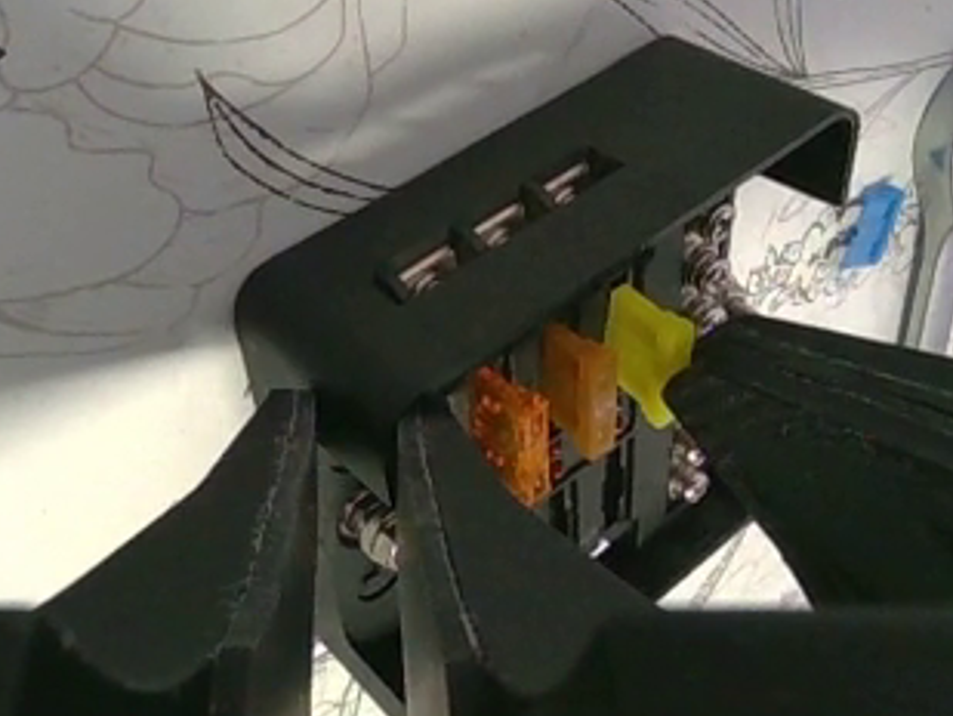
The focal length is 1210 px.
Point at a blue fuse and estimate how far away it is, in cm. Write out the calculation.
Location: (868, 239)
Opposite edges: (857, 267), (886, 179)
Span in the image = √((886 - 857)² + (267 - 179)²) = 93 px
True span ≈ 2.1 cm
Distance = focal length · true span / span in the image = 1210 · 2.1 / 93 = 27.3 cm
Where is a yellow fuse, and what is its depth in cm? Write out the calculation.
Location: (649, 337)
Opposite edges: (604, 344), (684, 370)
Span in the image = √((684 - 604)² + (370 - 344)²) = 84 px
True span ≈ 1.2 cm
Distance = focal length · true span / span in the image = 1210 · 1.2 / 84 = 17.3 cm
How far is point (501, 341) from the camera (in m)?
0.145
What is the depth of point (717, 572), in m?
0.319
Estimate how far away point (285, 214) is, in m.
0.155
